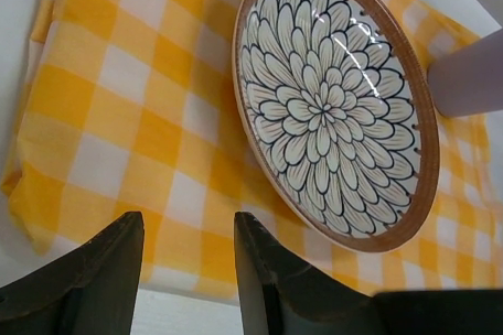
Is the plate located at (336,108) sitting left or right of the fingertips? right
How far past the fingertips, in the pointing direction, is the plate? 6 inches
